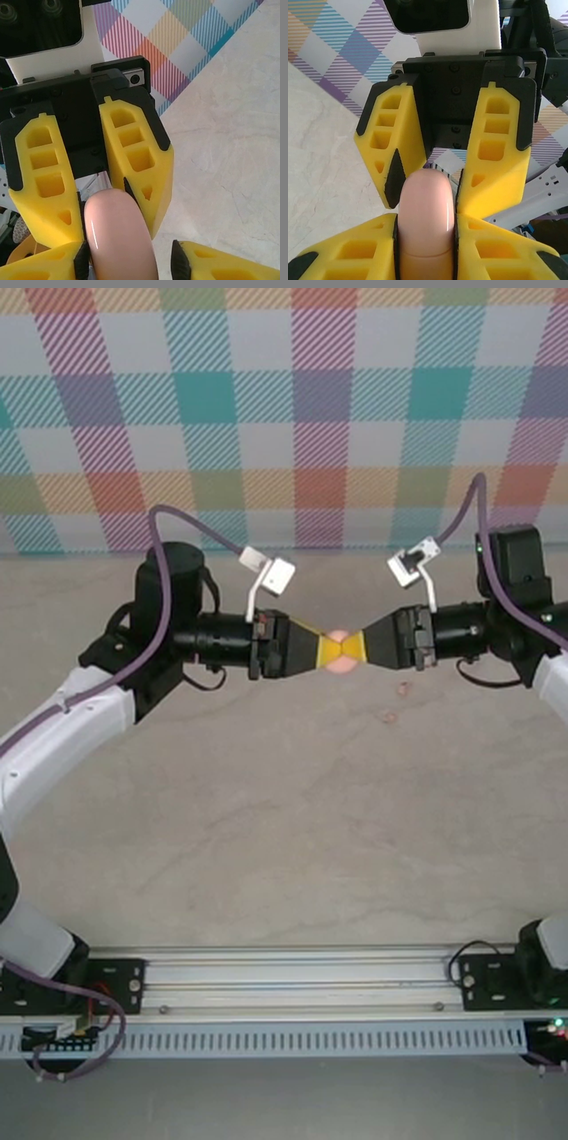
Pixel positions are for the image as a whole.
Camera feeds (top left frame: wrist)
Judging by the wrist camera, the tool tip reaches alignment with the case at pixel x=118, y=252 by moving up.
